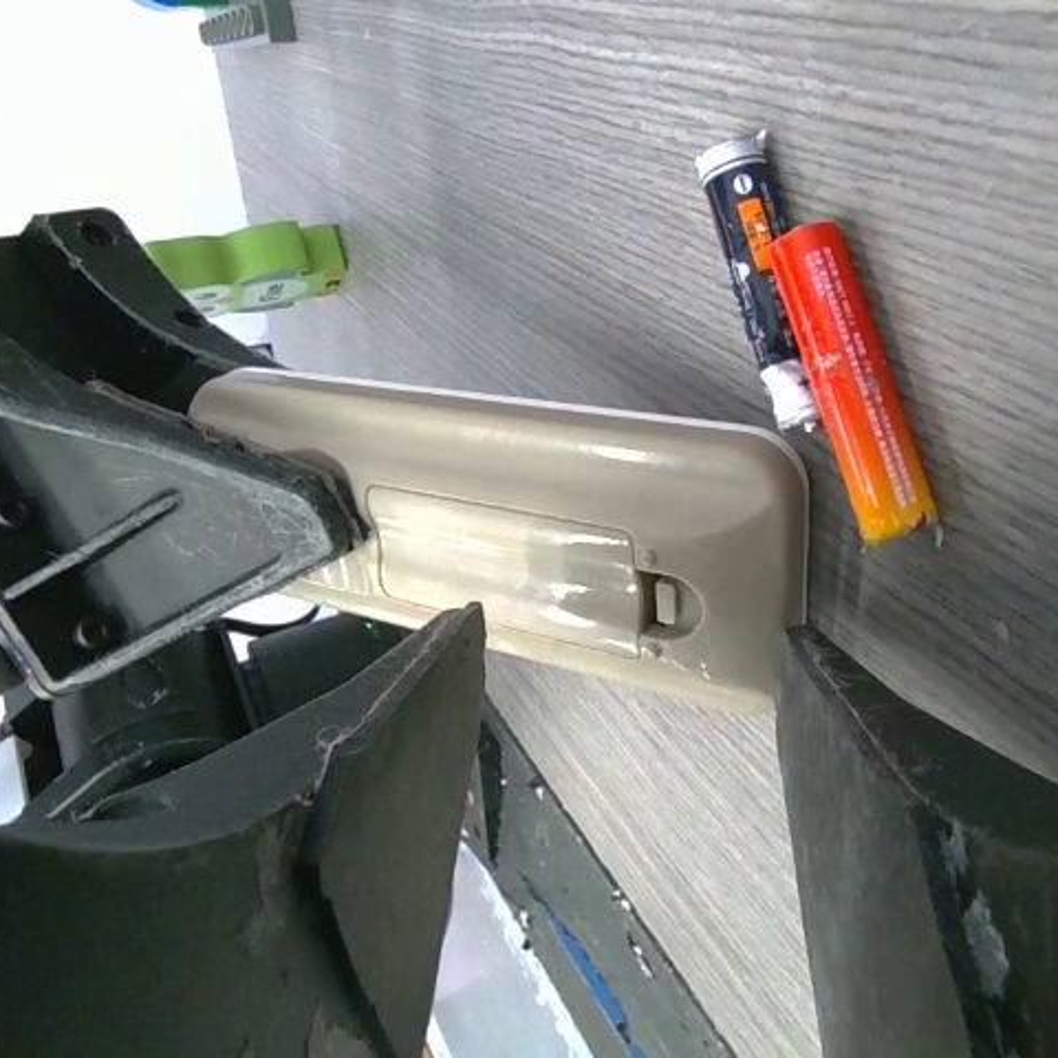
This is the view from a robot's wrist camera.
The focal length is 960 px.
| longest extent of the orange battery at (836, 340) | 4.2 cm. |
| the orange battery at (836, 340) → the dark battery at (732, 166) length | 3.1 cm. |
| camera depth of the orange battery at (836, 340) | 12.5 cm. |
